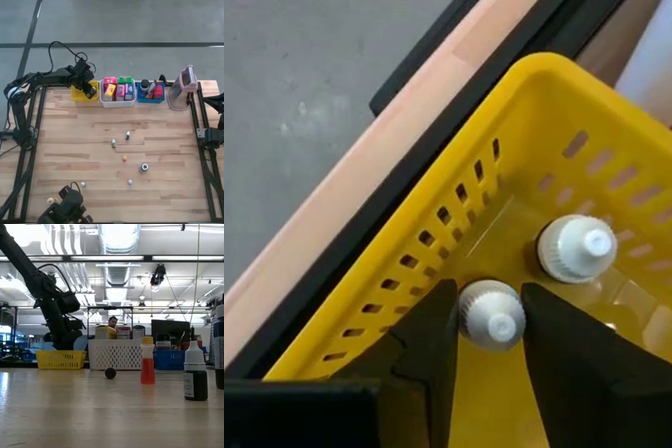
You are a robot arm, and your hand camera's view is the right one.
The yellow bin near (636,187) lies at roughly 98mm from the camera.
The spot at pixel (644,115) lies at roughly 84mm from the camera.
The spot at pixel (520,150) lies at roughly 113mm from the camera.
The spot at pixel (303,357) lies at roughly 81mm from the camera.
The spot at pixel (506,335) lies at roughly 93mm from the camera.
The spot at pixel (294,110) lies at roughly 1040mm from the camera.
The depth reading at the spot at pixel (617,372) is 61mm.
